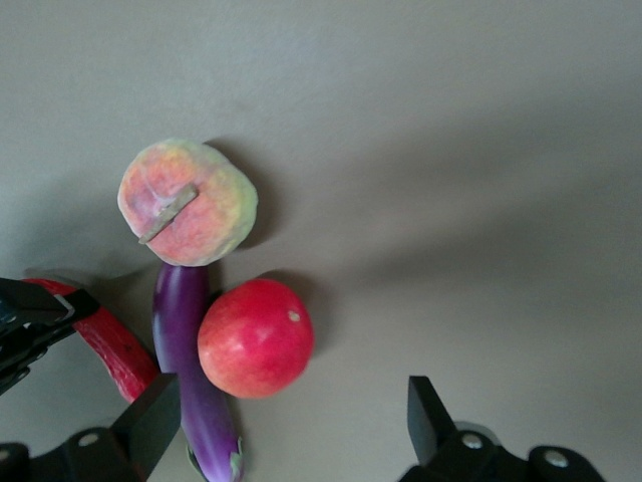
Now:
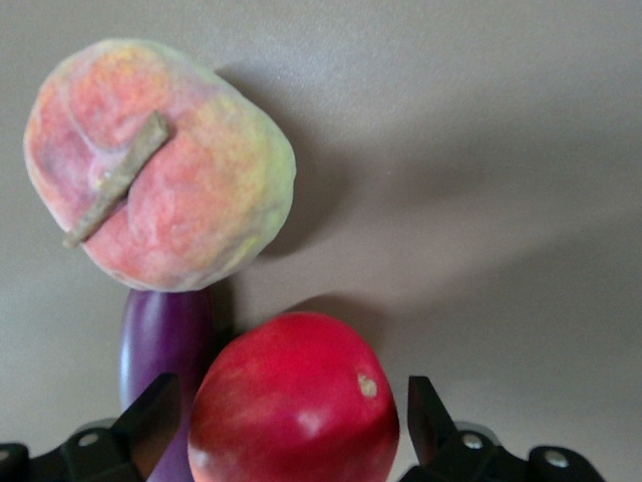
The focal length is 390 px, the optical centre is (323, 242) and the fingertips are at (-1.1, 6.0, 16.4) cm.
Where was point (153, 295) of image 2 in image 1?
[176, 269]
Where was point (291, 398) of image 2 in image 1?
[254, 321]
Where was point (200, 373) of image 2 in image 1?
[203, 312]
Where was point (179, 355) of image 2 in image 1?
[190, 303]
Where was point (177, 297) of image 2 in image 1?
[189, 271]
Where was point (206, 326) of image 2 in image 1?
[205, 288]
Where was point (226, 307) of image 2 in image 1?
[216, 277]
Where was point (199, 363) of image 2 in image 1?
[202, 307]
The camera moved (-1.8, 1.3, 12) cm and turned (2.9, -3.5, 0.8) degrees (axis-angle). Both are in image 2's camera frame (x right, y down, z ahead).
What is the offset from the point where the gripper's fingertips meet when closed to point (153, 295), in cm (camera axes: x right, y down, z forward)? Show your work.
In image 1: (176, 269)
Lens distortion: small
Without the rotation = (176, 269) rotated by (-2.9, 3.5, -0.8) degrees = (203, 290)
Parallax in x = 203 − 153 = 50 px
Pixels from centre = 203 − 323 = -120 px
Depth = (focal length × move right − pixels from centre × move ahead) / parallax = (390 × (-1.8) − (-120) × 12) / 50 = (-702 − (-1440)) / 50 = 738 / 50 = 14.8 cm
Right of the camera = (x − centre x) × depth / focal length = (153 − 323) × 14.8 / 390 = -6.5 cm
Down from the camera = (y − centre y) × depth / focal length = (295 − 242) × 14.8 / 390 = 2.0 cm
Offset = (right, down, depth) − fingertips = (-6.5, 2.0, 14.8) − (-1.1, 6.0, 16.4) = (-5.4, -4.0, -1.6) cm
Between the fingers? no
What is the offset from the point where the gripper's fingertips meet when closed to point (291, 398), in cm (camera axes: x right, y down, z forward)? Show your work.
In image 1: (254, 321)
Lens distortion: small
Without the rotation = (254, 321) rotated by (-2.9, 3.5, -0.8) degrees = (279, 342)
Parallax in y = 342 − 398 = -56 px
Pixels from centre = 342 − 242 = 100 px
Depth = (focal length × move down − pixels from centre × move ahead) / parallax = (390 × 1.3 − 100 × 12) / (-56) = (507 − 1200) / (-56) = -693 / (-56) = 12.4 cm
Right of the camera = (x − centre x) × depth / focal length = (291 − 323) × 12.4 / 390 = -1.0 cm
Down from the camera = (y − centre y) × depth / focal length = (398 − 242) × 12.4 / 390 = 5.0 cm
Offset = (right, down, depth) − fingertips = (-1.0, 5.0, 12.4) − (-1.1, 6.0, 16.4) = (0.1, -1.0, -4.0) cm
Between the fingers? maybe
